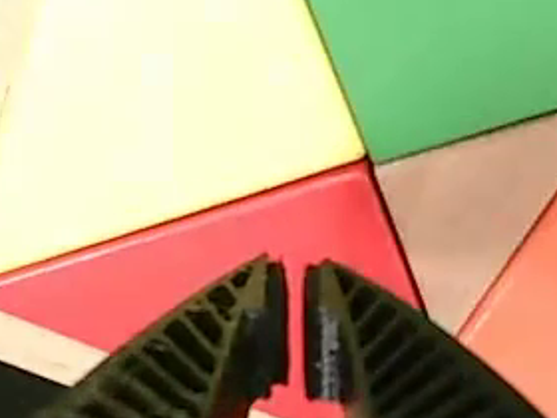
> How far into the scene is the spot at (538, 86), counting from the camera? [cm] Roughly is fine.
13 centimetres
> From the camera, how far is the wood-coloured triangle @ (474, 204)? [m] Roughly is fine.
0.14 metres
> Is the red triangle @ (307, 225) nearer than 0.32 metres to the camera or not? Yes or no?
yes
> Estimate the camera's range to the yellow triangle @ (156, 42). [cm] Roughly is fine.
13 centimetres
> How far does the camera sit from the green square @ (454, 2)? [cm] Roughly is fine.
12 centimetres
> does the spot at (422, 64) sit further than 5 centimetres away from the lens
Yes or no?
yes
